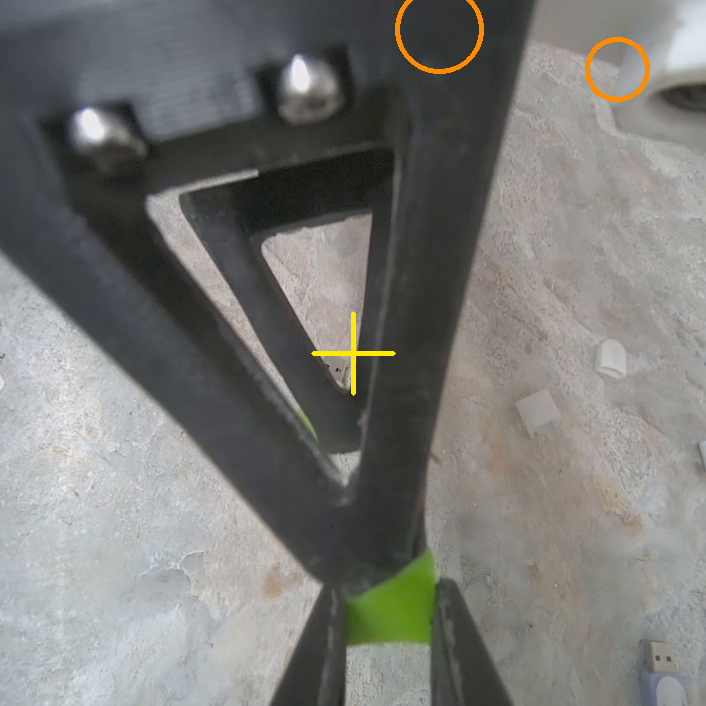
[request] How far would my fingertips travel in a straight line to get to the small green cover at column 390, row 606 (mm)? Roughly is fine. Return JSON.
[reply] {"result_mm": 12}
